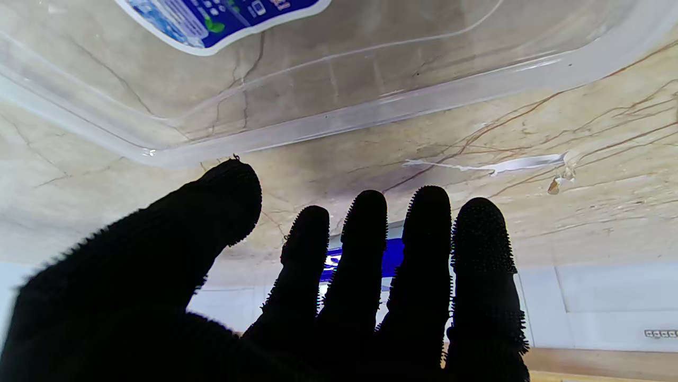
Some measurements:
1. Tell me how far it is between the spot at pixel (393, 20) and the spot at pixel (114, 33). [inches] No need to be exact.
Roughly 4 in
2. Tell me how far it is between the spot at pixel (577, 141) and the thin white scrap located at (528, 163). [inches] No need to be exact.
Roughly 1 in
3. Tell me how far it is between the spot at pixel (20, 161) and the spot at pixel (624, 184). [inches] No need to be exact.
Roughly 15 in
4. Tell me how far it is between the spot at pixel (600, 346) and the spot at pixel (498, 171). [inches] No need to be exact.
Roughly 16 in
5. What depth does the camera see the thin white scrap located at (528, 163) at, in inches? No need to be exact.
Roughly 6 in
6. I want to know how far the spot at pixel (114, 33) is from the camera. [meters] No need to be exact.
Roughly 0.09 m
